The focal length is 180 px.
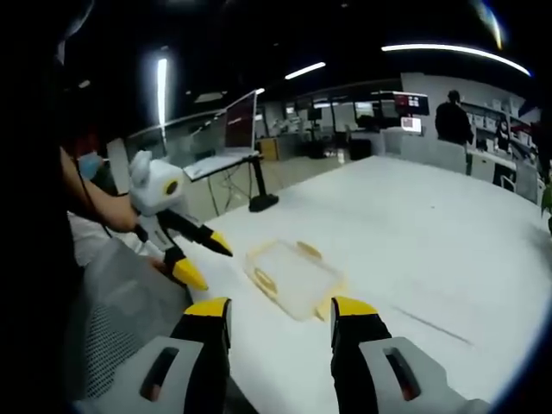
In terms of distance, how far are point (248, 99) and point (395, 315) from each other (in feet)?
2.529

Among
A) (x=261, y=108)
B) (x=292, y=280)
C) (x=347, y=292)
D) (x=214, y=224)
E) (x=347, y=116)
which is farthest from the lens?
(x=261, y=108)

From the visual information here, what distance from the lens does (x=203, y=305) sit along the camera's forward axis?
0.086m

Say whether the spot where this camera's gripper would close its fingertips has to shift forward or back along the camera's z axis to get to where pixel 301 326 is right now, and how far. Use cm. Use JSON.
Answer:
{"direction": "forward", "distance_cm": 8.2}

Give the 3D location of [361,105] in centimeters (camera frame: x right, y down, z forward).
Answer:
(222.3, -288.5, 393.9)

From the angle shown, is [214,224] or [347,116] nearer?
[214,224]

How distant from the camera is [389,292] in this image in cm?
22.1

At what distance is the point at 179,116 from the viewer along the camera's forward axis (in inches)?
172.10

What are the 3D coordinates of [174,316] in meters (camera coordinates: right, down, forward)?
(-0.156, 0.156, 0.207)

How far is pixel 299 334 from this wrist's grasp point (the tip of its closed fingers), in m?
0.127

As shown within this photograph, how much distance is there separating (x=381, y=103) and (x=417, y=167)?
430.9 centimetres

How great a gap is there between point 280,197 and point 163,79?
12.682 feet

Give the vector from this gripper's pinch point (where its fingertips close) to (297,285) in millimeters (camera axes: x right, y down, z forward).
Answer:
(19, 62, 150)

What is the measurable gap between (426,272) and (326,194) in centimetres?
41.3

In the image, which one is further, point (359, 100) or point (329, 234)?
point (359, 100)

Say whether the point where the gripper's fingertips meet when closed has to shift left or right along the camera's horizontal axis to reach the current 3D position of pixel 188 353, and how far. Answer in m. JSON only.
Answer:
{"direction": "left", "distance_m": 0.046}

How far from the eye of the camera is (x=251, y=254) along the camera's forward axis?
14.15 inches

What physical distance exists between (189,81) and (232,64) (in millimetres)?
1118

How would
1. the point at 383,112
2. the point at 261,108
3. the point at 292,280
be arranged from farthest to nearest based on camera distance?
1. the point at 261,108
2. the point at 383,112
3. the point at 292,280

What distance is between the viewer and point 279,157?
5039mm

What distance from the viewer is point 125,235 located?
56.8 centimetres

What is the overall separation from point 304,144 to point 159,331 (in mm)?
5469

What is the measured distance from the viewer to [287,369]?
0.155 m

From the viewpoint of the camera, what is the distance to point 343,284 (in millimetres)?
261

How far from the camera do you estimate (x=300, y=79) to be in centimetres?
436.7

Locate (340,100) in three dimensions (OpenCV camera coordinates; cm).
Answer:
(170.1, -313.4, 419.6)

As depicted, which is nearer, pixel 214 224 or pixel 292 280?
pixel 292 280
